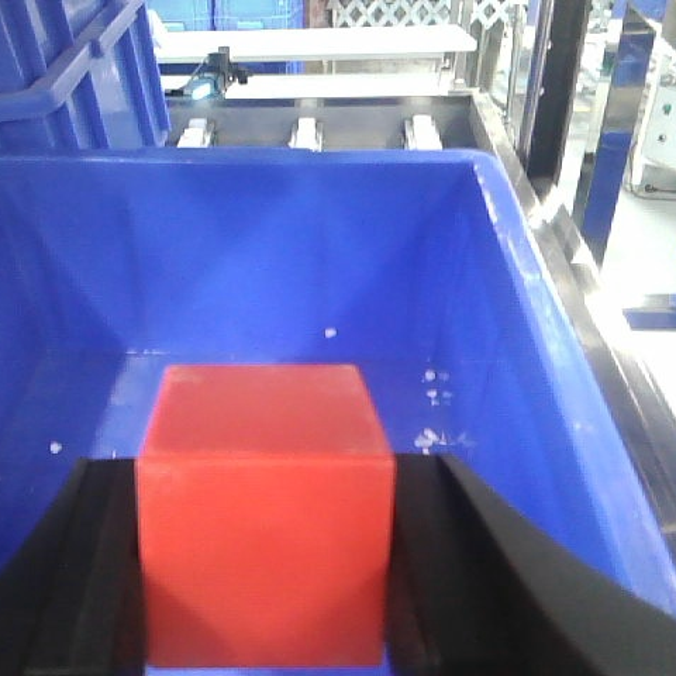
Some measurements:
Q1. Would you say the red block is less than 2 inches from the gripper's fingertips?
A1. yes

